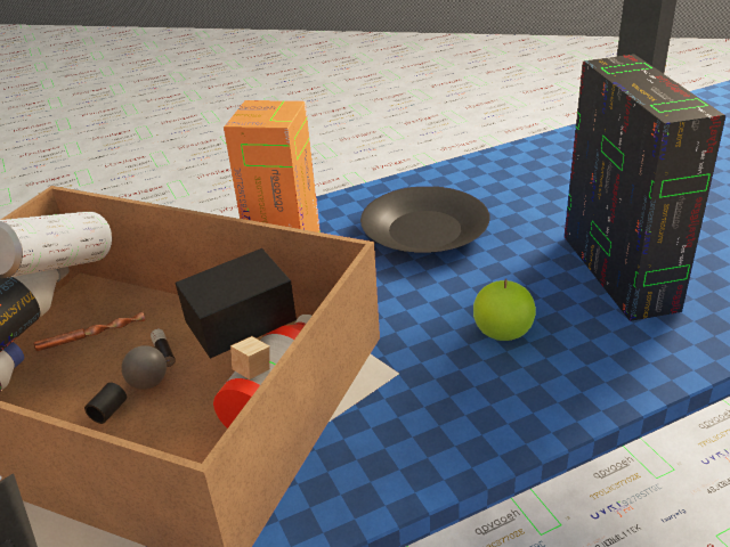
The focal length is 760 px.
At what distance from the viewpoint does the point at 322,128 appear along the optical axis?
9.044ft

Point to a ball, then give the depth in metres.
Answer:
(144, 367), 0.729 metres

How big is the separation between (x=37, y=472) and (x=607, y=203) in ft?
1.977

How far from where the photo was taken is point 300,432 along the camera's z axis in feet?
2.138

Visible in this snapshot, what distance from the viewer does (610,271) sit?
826 millimetres

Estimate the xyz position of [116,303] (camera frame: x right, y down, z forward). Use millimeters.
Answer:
(-285, 35, 877)

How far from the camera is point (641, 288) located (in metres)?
0.778

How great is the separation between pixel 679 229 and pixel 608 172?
0.315 ft

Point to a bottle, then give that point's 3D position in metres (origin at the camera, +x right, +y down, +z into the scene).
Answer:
[25,301], at (-0.328, 0.027, 0.738)

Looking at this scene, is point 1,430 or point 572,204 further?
point 572,204

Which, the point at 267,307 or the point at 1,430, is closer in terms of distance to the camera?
the point at 1,430

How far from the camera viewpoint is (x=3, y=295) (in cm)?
72.5

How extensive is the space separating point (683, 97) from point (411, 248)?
34.7 cm

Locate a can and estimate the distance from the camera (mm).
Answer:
(51, 242), 722 mm

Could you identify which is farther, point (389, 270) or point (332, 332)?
point (389, 270)

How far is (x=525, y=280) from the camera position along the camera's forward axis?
2.860 feet

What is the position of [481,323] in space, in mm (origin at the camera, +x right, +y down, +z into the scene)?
(118, 50, 768)

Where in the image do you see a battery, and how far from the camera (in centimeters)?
(162,345), 78.7 centimeters

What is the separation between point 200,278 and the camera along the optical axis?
0.708m

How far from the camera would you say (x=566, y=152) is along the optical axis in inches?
44.47

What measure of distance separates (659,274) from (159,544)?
0.535 m
